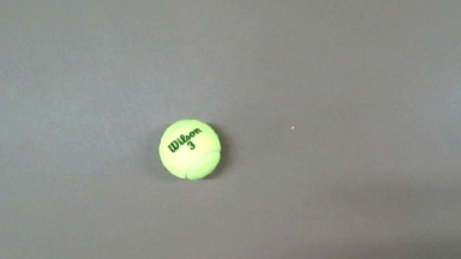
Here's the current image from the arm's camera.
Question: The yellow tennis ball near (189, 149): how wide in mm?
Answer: About 67 mm.

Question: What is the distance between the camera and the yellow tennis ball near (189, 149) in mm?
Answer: About 507 mm.

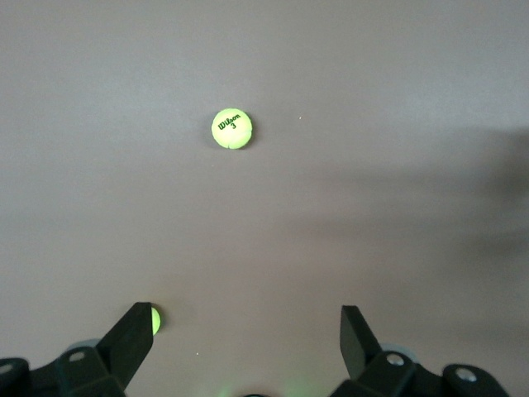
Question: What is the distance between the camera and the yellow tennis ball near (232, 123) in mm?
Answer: About 528 mm.

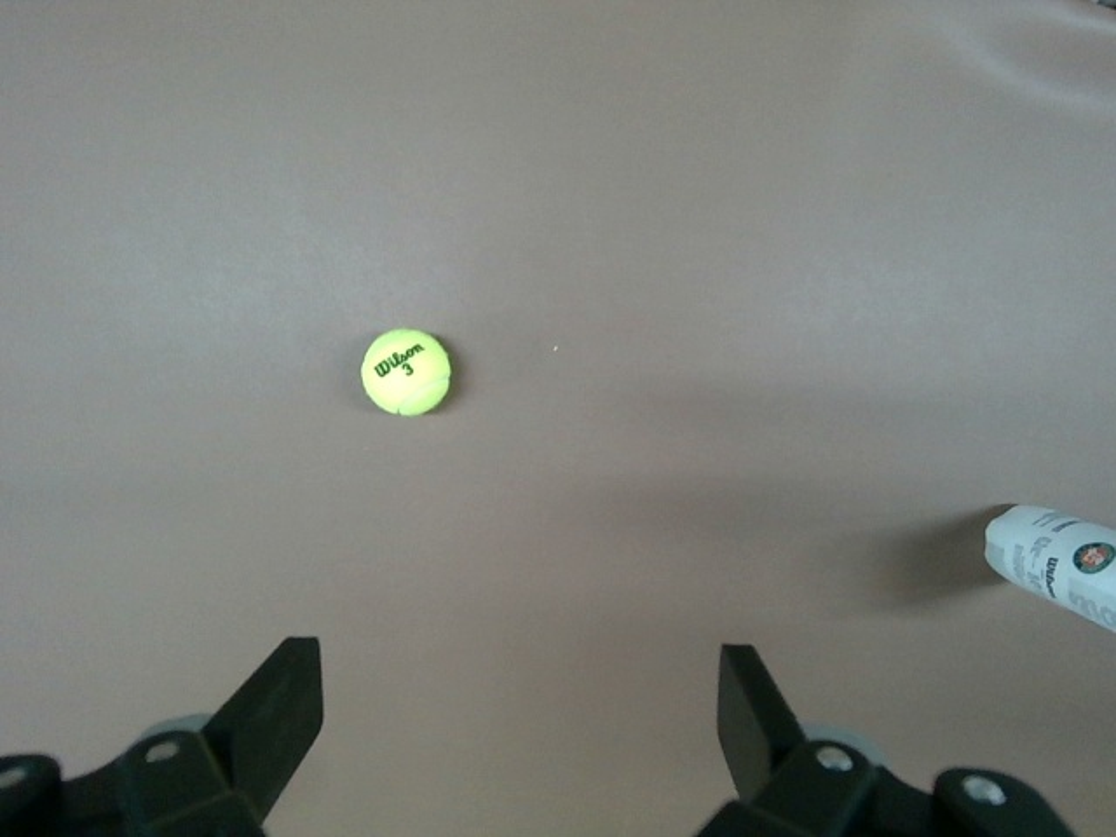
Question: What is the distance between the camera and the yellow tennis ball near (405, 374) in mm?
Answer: About 514 mm.

